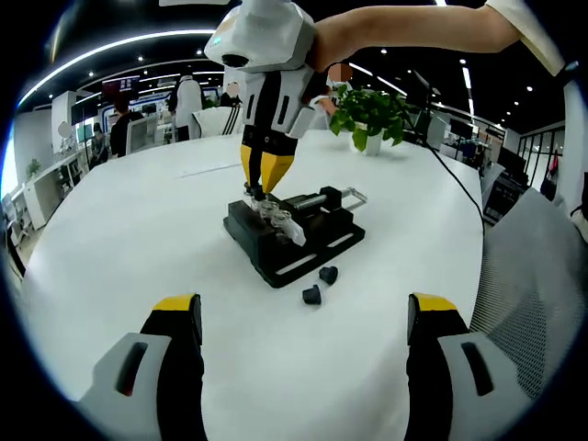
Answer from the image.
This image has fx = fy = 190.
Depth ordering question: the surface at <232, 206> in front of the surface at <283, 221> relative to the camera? No.
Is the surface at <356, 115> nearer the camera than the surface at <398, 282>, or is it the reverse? The surface at <398, 282>.
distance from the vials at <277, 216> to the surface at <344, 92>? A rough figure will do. 29 in.
